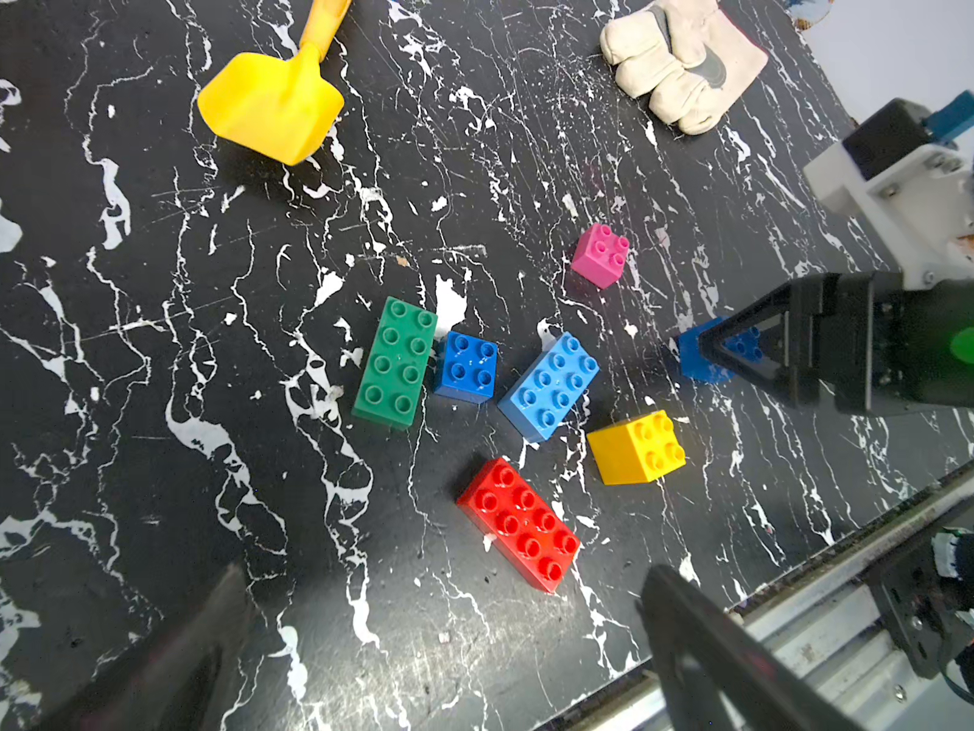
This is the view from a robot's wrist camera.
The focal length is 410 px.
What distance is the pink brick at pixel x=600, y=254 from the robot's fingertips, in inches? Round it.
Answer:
10 in
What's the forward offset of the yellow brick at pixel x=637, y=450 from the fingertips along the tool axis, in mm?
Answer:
123 mm
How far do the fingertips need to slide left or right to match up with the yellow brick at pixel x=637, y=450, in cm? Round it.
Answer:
11 cm right
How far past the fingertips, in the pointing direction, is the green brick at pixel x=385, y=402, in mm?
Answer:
118 mm
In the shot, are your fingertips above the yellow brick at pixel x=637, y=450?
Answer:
no
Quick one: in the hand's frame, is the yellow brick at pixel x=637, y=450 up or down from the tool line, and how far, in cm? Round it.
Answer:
6 cm down
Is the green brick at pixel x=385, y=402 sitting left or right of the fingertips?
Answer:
left
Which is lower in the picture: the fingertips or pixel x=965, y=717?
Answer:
pixel x=965, y=717
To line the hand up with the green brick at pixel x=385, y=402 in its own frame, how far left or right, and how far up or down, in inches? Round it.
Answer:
1 in left; 1 in down
